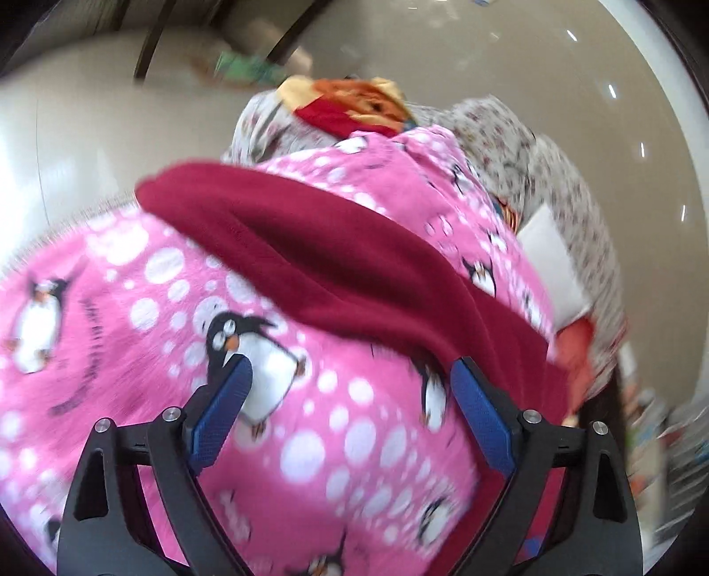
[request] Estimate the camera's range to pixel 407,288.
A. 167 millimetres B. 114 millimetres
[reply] A
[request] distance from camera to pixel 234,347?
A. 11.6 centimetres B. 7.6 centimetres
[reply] A
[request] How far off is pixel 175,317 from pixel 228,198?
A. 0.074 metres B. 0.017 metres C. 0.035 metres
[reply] A
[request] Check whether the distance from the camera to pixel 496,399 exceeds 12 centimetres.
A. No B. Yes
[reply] A
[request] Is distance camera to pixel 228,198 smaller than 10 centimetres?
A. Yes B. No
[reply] B
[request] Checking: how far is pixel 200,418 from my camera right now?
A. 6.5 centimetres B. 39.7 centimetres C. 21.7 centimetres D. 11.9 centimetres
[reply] A
